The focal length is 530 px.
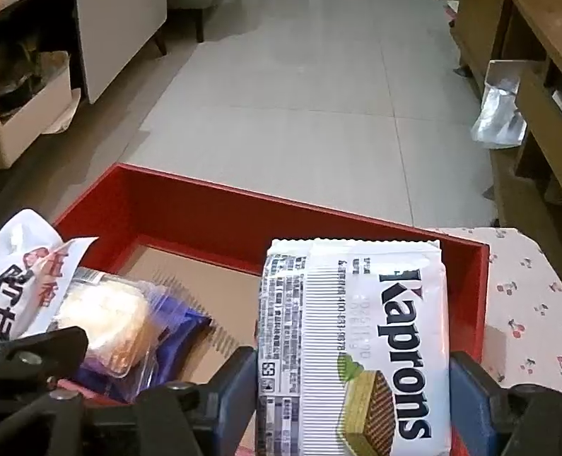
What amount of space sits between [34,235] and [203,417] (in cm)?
14.3

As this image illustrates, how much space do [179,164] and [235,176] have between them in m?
0.130

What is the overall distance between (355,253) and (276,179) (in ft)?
2.944

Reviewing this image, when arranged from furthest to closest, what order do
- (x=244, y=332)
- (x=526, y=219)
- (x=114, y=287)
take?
(x=526, y=219), (x=244, y=332), (x=114, y=287)

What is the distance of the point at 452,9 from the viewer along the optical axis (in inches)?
82.63

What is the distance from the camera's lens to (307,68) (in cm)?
150.2

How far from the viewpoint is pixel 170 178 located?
0.393 m

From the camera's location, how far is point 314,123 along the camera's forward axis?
122.6cm

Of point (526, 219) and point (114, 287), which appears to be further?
point (526, 219)

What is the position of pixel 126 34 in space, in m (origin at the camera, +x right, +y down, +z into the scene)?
(-0.391, -0.477, 1.210)

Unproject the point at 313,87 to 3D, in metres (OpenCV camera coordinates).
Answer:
(0.083, -0.378, 1.389)

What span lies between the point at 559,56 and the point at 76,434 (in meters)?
0.650

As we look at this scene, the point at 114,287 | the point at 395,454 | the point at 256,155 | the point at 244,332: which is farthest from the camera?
the point at 256,155

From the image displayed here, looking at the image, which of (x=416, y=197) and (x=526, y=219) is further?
(x=416, y=197)

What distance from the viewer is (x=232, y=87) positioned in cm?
138.6

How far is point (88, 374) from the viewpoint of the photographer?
0.288 meters

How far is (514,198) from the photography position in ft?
2.548

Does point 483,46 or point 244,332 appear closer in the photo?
point 244,332

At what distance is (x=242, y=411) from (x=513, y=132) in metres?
0.884

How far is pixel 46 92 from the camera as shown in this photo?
0.877m

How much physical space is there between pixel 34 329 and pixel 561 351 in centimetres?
35.5

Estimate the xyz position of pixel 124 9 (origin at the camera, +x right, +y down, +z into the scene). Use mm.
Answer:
(-388, -521, 1156)

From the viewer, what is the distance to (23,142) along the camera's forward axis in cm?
83.6
